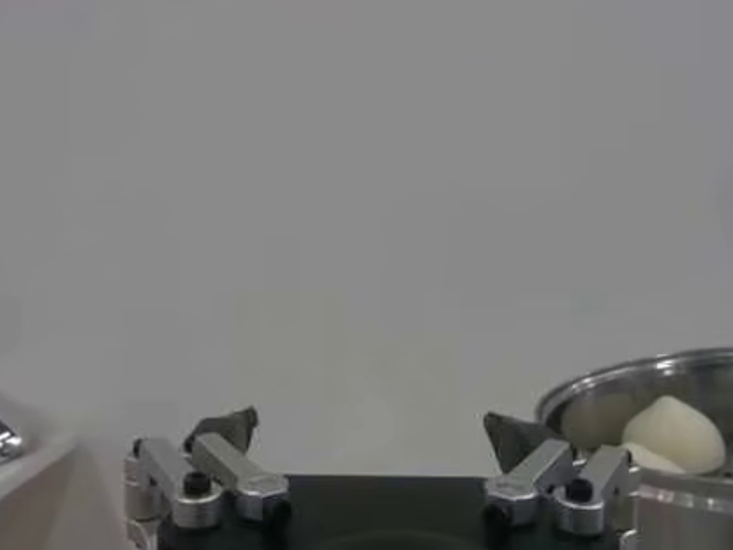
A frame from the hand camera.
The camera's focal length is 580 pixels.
What distance is there between the point at <293, 261> and the point at <462, 422>?
a. 116 mm b. 411 mm c. 270 mm d. 177 mm
c
What's the depth to the point at <635, 187>?
a. 658 mm b. 416 mm
a
what is distance of the point at <293, 261> to the camera
a. 665 mm b. 1096 mm
a
Estimate how far from the lens the point at <129, 59> is.
a. 304 mm b. 654 mm c. 446 mm d. 207 mm
b
The point at <522, 44> is how far from the point at <129, 59>?
a. 865 mm b. 443 mm c. 116 mm d. 227 mm
b
Estimate the distance from the camera to the point at <554, 228>.
a. 204 mm b. 661 mm c. 302 mm d. 447 mm
b
Depth reading at the point at <492, 282>?
a. 393 mm b. 665 mm
b
What's the depth to the point at <522, 44>?
a. 430 mm b. 645 mm
b
